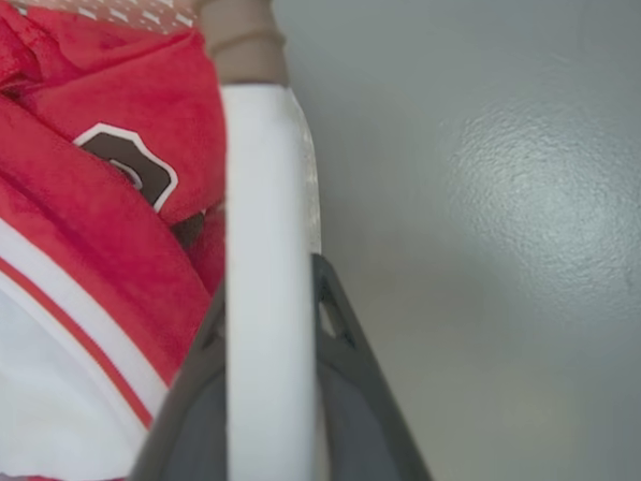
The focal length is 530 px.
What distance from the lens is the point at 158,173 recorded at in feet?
0.499

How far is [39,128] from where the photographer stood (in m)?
0.144

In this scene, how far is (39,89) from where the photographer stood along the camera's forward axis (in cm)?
15.1

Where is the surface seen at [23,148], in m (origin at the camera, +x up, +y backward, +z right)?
(0.026, -0.142, -0.085)

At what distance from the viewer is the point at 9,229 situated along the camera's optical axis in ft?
0.438

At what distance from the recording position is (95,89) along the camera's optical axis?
0.482 feet

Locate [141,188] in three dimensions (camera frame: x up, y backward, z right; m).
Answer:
(0.016, -0.153, -0.054)

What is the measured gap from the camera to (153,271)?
0.145m

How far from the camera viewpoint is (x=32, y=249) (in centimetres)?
13.3

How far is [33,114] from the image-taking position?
0.487 feet

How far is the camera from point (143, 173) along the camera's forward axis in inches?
5.97
